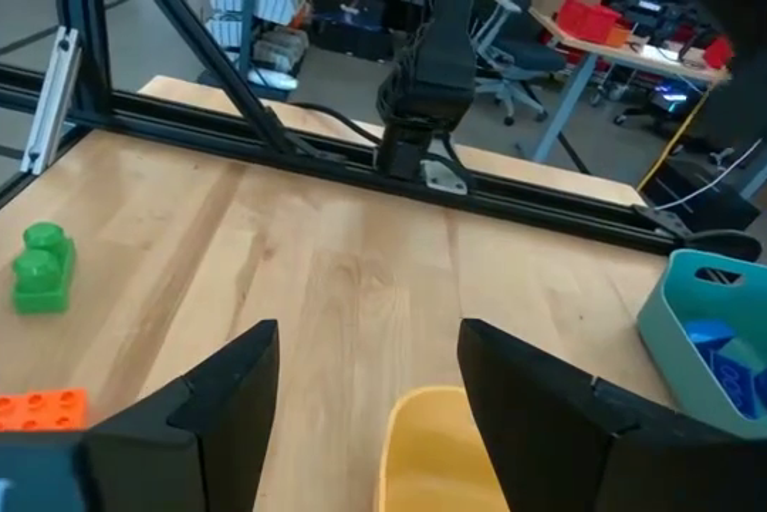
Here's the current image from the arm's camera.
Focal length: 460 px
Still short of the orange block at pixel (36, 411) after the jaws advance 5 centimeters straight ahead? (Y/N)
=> Y
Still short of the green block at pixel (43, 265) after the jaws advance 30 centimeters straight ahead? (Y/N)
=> N
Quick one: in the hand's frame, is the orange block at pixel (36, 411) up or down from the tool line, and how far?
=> 10.9 centimeters down
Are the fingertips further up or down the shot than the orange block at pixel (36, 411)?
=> Up
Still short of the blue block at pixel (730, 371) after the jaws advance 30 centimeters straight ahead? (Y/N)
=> N
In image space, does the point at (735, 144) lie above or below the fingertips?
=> Above
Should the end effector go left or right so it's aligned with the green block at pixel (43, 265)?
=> Left
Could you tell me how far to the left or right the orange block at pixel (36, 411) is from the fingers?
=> 16.8 centimeters to the left
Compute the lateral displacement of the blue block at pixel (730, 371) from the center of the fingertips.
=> 32.4 centimeters to the right
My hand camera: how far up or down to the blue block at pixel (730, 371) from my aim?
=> 16.3 centimeters down
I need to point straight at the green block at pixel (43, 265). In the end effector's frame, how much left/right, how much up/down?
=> 20.0 centimeters to the left, 5.6 centimeters down
